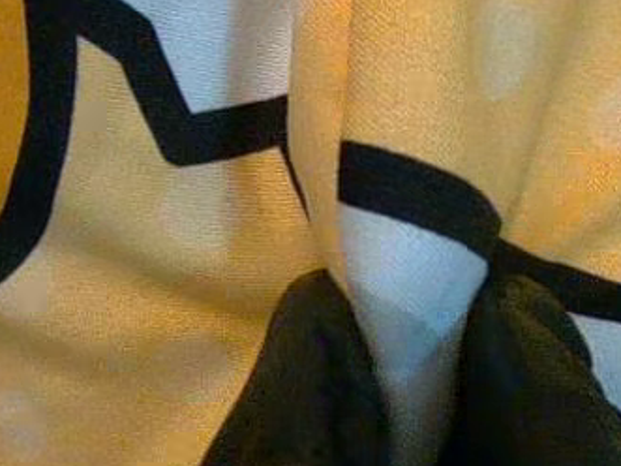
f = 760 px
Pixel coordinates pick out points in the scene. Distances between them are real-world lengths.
**Question:** How far are the point at [606, 79] and the point at [117, 267] from each other?
**Answer:** 2.8 in.

**Question:** How far are the point at [4, 312] and the point at [548, 190] from each other?
**Answer:** 3.2 in.

**Question:** How far are the point at [618, 295] and the point at [51, 66] from each other?
**Answer:** 3.2 in.

